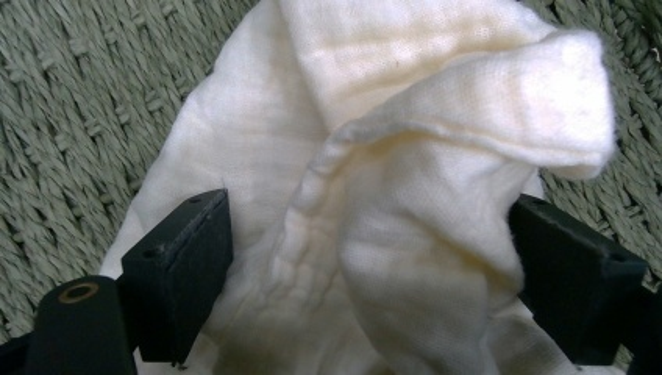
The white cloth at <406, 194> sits 0.071 m from the camera.
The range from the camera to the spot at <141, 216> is 0.093 m.
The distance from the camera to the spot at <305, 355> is 0.090 m.
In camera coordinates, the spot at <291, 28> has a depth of 0.084 m.
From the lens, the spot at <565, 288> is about 0.071 m away.
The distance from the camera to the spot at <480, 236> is 0.072 m.
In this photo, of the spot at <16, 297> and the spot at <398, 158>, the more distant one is the spot at <16, 297>.
